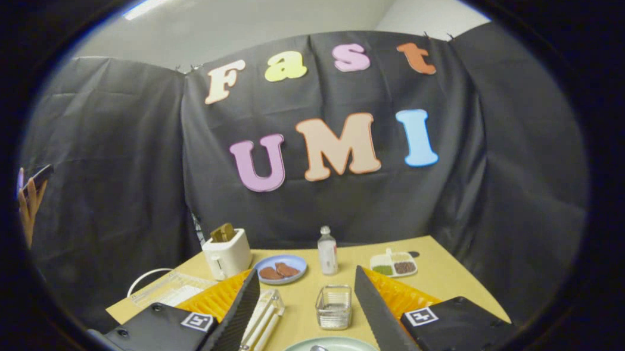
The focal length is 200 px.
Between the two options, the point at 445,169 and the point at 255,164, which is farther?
the point at 255,164

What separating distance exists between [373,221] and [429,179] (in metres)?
0.367

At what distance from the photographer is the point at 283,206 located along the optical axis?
3.199 ft

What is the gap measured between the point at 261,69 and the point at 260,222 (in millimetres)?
1019

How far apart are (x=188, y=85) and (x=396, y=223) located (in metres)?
1.694

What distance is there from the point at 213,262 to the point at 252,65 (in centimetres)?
122.5

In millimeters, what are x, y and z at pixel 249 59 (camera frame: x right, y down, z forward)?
(-388, -872, 988)

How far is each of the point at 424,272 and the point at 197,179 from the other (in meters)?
1.284

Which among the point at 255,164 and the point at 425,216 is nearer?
the point at 425,216

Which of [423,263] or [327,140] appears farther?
[327,140]

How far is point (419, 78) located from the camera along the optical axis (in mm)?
824

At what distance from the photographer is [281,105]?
95.4 centimetres

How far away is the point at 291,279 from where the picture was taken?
1.850 ft

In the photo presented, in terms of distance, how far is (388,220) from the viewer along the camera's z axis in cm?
87.8

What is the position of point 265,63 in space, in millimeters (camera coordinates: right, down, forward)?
(-272, -789, 970)

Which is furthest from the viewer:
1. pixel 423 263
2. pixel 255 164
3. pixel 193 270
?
pixel 255 164

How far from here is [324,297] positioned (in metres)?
0.414

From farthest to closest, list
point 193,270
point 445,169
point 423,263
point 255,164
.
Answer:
point 255,164, point 445,169, point 193,270, point 423,263

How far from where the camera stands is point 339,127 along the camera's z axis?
91.2cm

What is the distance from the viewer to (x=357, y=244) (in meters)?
0.914

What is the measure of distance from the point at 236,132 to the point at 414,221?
1.078 meters

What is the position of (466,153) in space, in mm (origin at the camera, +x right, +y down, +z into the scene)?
(804, -163, 786)

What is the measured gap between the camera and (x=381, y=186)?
2.899 ft
